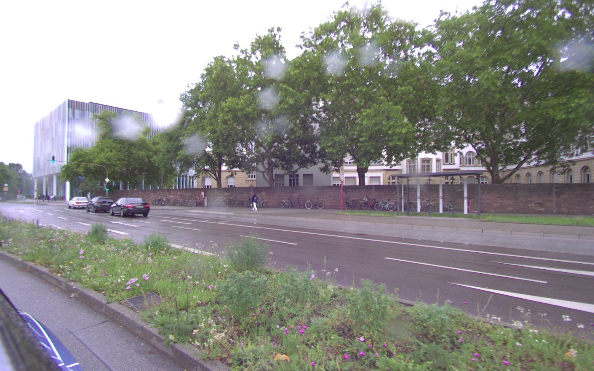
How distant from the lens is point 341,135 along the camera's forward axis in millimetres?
25189

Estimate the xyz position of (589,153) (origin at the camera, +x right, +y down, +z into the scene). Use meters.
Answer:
(36.90, -3.73, 38.38)

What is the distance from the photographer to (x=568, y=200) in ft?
73.9

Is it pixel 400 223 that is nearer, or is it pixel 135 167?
pixel 400 223

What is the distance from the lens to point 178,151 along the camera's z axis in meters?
33.1

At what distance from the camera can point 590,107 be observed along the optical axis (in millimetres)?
16873

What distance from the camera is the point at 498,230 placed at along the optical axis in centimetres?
1254

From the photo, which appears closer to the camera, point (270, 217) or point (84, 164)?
point (270, 217)

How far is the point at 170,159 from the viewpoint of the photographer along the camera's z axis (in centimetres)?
3742

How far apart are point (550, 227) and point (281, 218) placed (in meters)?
14.5

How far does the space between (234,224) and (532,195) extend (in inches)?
872

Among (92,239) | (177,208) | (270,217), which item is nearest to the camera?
(92,239)

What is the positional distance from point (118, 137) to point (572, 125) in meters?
56.6

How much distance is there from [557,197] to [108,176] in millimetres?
54191

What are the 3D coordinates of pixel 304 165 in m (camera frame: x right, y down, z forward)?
(1.43, -2.23, 37.25)

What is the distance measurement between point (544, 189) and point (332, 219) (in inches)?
672

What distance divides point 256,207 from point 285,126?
7.74m

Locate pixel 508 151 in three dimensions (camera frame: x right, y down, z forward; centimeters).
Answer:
(1706, -255, 2437)

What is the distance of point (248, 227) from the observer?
1651 cm

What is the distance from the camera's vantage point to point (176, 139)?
34038mm

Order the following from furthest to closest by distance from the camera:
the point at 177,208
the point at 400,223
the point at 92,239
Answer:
1. the point at 177,208
2. the point at 400,223
3. the point at 92,239

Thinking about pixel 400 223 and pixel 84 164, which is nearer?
pixel 400 223

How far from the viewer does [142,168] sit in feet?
184
